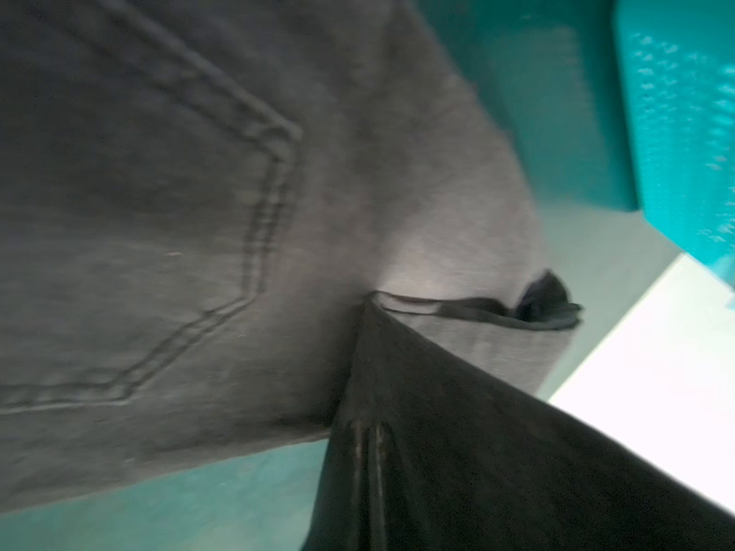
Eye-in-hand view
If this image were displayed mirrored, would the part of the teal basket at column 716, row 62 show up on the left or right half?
Left.
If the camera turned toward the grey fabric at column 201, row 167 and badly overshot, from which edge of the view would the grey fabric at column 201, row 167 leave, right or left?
Right.
